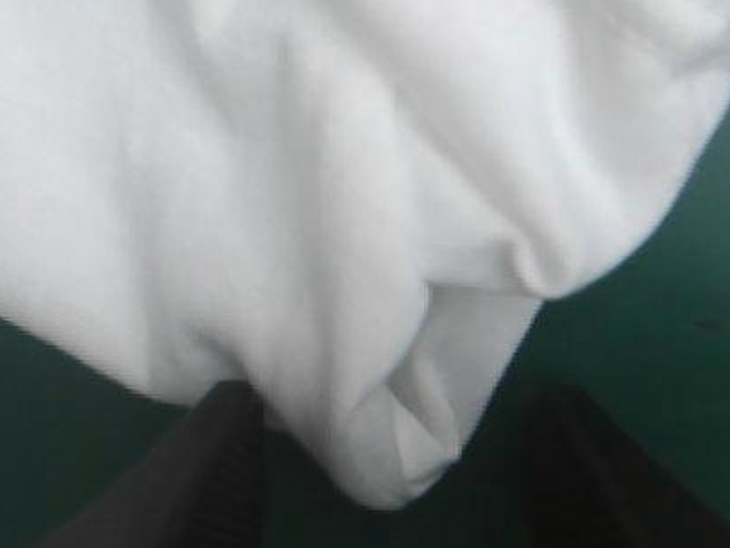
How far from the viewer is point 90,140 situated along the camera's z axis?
4.79 inches

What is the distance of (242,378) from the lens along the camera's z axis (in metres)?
0.122

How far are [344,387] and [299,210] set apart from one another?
0.92 inches

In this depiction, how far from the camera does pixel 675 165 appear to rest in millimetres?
105

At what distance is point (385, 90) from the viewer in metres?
0.108

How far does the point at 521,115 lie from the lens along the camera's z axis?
104 millimetres

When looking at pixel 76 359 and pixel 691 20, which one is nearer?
pixel 691 20

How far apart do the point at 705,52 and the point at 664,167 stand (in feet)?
0.046

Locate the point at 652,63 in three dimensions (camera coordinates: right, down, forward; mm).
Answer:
(34, -25, 102)

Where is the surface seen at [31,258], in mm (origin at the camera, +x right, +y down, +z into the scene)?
(-46, -2, 124)

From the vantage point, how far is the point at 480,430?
0.416 feet

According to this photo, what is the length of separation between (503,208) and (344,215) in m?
0.020

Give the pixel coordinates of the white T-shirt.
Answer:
(267, 95)

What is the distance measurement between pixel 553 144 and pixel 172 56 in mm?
51

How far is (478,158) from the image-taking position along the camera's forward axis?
10.6cm

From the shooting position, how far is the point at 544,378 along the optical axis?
4.82 inches
